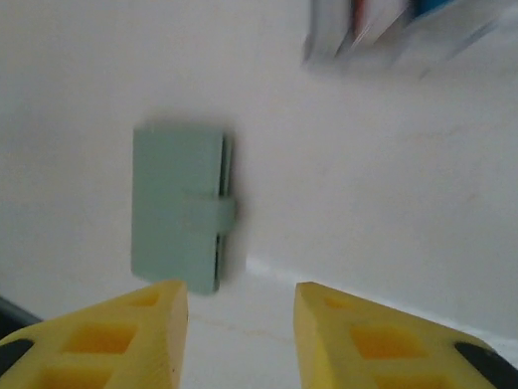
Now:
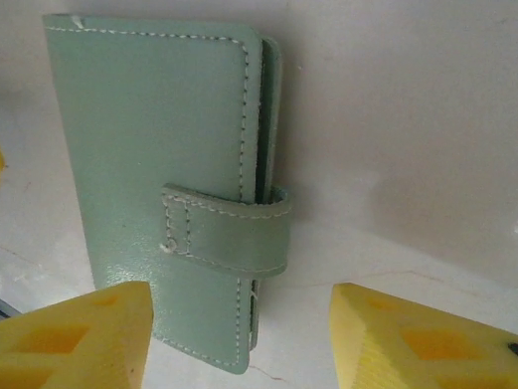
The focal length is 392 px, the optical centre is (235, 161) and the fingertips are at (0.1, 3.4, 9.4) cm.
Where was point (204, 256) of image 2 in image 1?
[197, 225]
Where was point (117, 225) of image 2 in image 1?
[156, 219]
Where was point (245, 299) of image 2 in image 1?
[210, 249]
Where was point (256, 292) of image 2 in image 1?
[219, 244]
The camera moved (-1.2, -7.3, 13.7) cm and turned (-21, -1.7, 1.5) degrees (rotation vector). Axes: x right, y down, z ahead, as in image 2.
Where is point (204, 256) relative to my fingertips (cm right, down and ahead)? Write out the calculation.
In image 1: (197, 225)
Lens distortion: small
Without the rotation = (197, 225) rotated by (21, 1.7, -1.5) degrees = (208, 80)
Parallax in y = 80 - 256 = -176 px
Pixels from centre = 80 - 161 = -81 px
Depth = (focal length * move down - pixels from centre * move ahead) / parallax = (392 * (-7.3) - (-81) * 13.7) / (-176) = (-2861.6 - (-1109.7)) / (-176) = -1751.9 / (-176) = 10.0 cm
Right of the camera = (x - centre x) * depth / focal length = (204 - 235) * 10.0 / 392 = -0.8 cm
Down from the camera = (y - centre y) * depth / focal length = (256 - 161) * 10.0 / 392 = 2.4 cm
From the fingertips = (right, down, depth) - fingertips = (-0.8, 2.4, 10.0) - (0.1, 3.4, 9.4) = (-0.9, -1.0, 0.6) cm
Is that point where the fingertips would close? maybe
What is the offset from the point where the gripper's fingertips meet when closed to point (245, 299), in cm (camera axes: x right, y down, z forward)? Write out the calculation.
In image 1: (210, 249)
Lens distortion: small
Without the rotation = (210, 249) rotated by (21, 1.7, -1.5) degrees = (222, 104)
Parallax in y = 104 - 299 = -195 px
Pixels from centre = 104 - 161 = -57 px
Depth = (focal length * move down - pixels from centre * move ahead) / parallax = (392 * (-7.3) - (-57) * 13.7) / (-195) = (-2861.6 - (-780.9)) / (-195) = -2080.7 / (-195) = 10.7 cm
Right of the camera = (x - centre x) * depth / focal length = (245 - 235) * 10.7 / 392 = 0.3 cm
Down from the camera = (y - centre y) * depth / focal length = (299 - 161) * 10.7 / 392 = 3.8 cm
From the fingertips = (right, down, depth) - fingertips = (0.3, 3.8, 10.7) - (0.1, 3.4, 9.4) = (0.2, 0.4, 1.3) cm
Is that point where the fingertips would close? maybe
